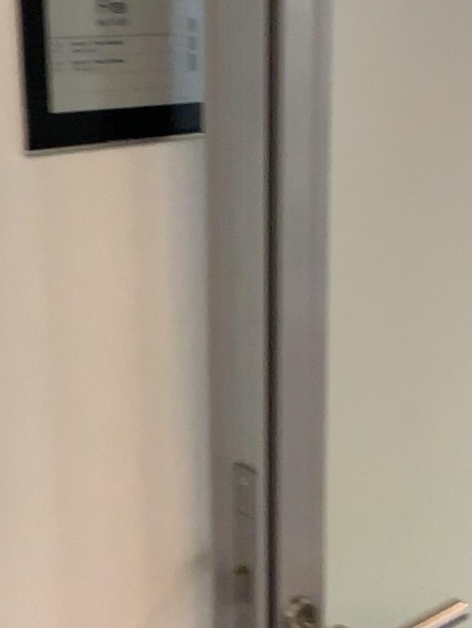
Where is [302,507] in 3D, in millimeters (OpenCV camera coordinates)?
(60, 175, 991)

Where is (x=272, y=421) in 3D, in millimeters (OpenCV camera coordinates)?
(32, 96, 981)

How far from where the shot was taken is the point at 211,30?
91 centimetres

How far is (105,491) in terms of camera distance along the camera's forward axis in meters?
1.07

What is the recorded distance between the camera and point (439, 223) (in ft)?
4.21

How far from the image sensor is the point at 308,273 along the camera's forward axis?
0.94 meters

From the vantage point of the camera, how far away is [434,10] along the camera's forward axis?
1.19 metres

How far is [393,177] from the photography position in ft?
3.99

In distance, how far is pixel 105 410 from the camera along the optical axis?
105 centimetres

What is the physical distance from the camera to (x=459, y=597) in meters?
1.46

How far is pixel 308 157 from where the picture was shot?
0.91m

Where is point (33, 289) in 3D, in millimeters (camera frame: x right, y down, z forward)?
(-184, -22, 975)
